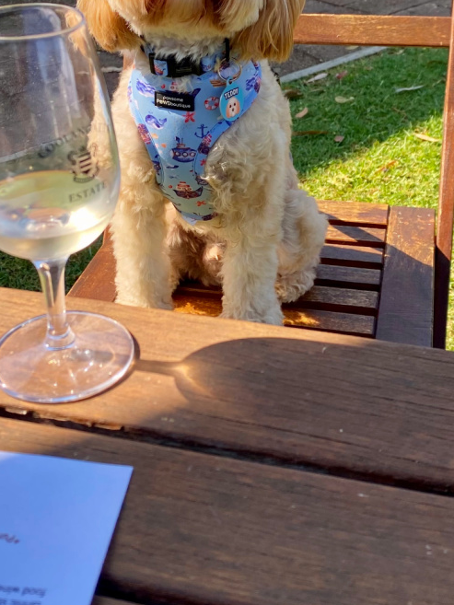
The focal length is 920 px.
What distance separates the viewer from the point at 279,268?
2.46 metres

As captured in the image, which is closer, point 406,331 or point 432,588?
point 432,588

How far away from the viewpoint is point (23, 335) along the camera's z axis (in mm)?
1045

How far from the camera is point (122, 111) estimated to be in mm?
2173

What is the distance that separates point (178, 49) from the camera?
217 cm

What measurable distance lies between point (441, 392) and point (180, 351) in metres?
0.28

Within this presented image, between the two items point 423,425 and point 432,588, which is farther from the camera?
point 423,425

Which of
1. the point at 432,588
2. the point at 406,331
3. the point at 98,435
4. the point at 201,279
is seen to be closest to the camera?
the point at 432,588

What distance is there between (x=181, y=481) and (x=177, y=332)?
9.4 inches

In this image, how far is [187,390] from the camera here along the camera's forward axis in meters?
0.97

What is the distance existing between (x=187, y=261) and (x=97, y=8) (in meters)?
0.83

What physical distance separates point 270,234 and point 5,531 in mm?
1535

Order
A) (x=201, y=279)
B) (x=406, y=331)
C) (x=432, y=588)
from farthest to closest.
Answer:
(x=201, y=279) → (x=406, y=331) → (x=432, y=588)

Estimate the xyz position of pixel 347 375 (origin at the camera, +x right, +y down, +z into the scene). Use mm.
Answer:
(126, 75, 992)

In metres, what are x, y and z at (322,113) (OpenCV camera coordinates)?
(0.49, -0.96, 4.60)

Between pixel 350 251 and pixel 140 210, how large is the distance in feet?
2.06

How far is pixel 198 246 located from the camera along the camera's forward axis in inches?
105

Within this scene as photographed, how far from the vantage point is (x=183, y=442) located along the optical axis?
0.90m

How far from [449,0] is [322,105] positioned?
219cm

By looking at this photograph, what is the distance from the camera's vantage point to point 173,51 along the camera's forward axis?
2.16m

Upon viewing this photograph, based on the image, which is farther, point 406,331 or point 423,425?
point 406,331

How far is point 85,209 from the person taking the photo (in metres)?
0.90

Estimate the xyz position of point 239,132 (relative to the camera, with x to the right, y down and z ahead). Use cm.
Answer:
(3, -40, 212)
